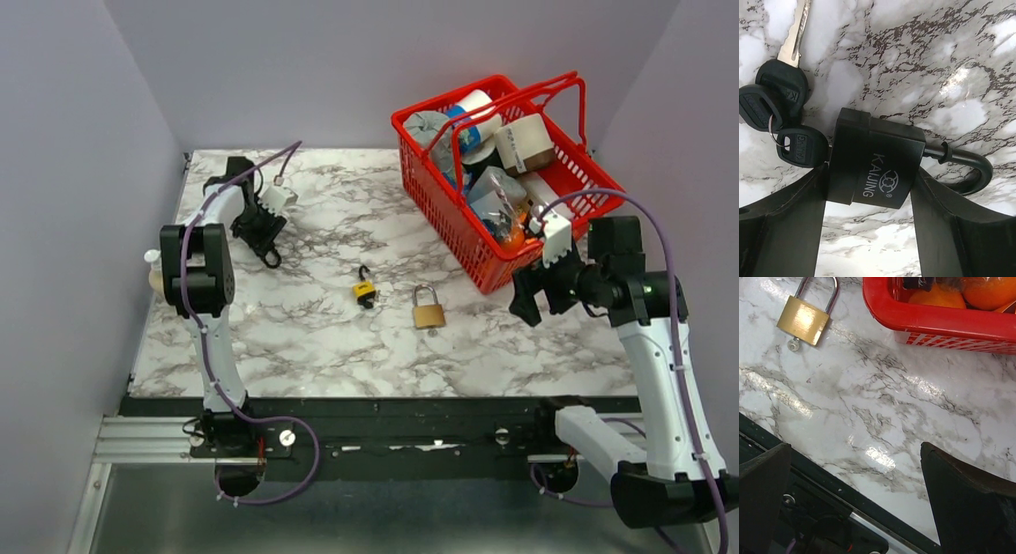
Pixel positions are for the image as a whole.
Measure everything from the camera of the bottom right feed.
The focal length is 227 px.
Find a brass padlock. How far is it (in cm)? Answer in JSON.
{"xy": [806, 318], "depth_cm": 33.2}
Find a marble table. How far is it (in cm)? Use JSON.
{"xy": [909, 409], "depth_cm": 35.9}
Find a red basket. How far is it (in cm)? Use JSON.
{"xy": [955, 323], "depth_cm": 11.7}
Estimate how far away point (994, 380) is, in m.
0.346
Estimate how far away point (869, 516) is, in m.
0.392
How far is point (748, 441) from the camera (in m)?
0.382
